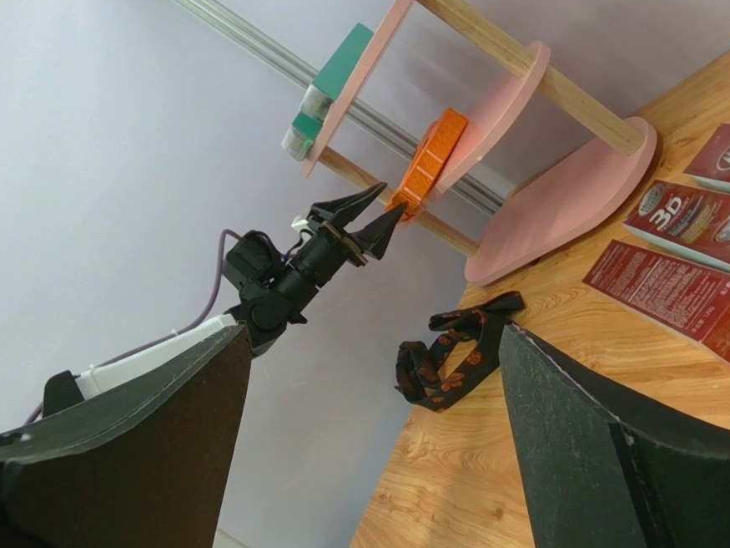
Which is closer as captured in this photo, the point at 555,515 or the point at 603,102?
the point at 555,515

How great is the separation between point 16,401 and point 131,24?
0.66 metres

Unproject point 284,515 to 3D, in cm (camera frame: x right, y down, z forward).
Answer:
(-13.1, 39.3, 87.1)

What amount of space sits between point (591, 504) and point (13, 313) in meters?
0.91

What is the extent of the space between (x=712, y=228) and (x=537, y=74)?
26.3cm

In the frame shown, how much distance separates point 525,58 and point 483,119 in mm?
93

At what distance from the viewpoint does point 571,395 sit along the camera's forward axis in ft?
0.30

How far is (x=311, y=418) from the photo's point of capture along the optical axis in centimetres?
91.4

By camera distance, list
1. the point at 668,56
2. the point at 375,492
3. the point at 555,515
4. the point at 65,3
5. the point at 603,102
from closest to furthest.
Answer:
the point at 555,515, the point at 668,56, the point at 603,102, the point at 375,492, the point at 65,3

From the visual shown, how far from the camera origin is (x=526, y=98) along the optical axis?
0.60 meters

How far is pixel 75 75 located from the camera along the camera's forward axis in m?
0.91

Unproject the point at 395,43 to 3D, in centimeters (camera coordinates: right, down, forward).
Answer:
(4.9, -37.3, 87.2)

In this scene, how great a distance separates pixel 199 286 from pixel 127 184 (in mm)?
207

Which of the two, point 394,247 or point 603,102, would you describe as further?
point 394,247

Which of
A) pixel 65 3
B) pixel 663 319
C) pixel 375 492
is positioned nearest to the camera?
pixel 663 319

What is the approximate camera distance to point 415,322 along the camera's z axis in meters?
1.01

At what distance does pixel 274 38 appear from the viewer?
3.305 feet

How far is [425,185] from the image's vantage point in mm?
721

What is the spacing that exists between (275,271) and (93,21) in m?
0.61

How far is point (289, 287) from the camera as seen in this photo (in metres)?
0.68

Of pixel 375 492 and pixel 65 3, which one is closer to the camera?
pixel 375 492

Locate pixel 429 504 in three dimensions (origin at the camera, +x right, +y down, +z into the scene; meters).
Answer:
(0.082, 0.292, 0.676)

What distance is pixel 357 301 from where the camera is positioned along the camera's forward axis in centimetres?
98.6
